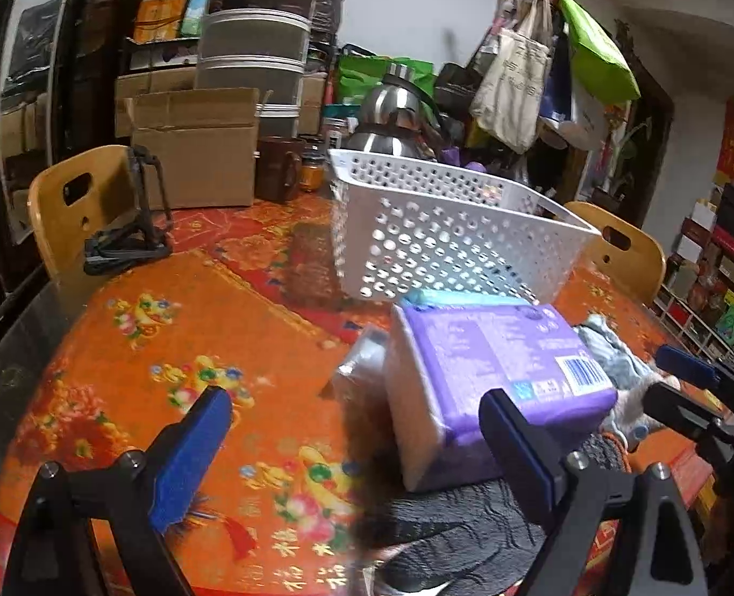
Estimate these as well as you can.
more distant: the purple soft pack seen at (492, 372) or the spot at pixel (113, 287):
the spot at pixel (113, 287)
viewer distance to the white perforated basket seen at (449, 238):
28.2 cm
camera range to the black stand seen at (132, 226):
31.7 cm
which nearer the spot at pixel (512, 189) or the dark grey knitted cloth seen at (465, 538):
the dark grey knitted cloth seen at (465, 538)
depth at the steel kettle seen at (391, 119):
51.8 cm
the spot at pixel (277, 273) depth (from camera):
35.9 cm
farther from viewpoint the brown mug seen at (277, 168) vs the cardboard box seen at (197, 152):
the brown mug
